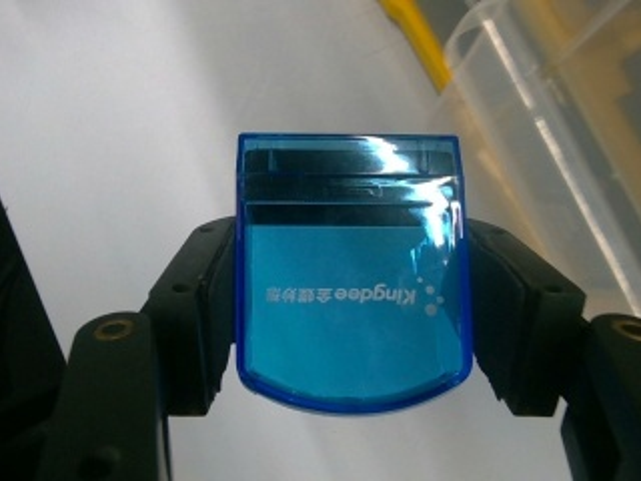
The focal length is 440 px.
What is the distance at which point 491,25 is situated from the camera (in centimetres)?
21.5

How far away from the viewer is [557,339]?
70 mm

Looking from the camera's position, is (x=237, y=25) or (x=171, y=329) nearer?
(x=171, y=329)

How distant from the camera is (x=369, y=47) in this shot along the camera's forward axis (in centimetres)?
32.0

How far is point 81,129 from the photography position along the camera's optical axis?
301mm

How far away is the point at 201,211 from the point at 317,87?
0.122m

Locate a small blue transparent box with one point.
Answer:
(351, 291)

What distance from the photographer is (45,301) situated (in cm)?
28.6

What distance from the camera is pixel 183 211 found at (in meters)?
0.299

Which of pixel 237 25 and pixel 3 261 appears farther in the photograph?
pixel 3 261

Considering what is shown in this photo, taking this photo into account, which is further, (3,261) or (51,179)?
(3,261)

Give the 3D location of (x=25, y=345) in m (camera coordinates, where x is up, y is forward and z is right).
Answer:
(-0.086, 0.349, -0.242)

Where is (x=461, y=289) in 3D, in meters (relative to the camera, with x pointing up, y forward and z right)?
(-0.009, 0.083, 0.027)

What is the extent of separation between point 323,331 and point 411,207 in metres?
0.029

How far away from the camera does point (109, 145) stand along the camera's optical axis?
0.301 metres

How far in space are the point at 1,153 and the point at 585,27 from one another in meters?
0.354

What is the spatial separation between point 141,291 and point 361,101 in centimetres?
20.4

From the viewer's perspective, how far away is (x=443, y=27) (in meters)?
0.279
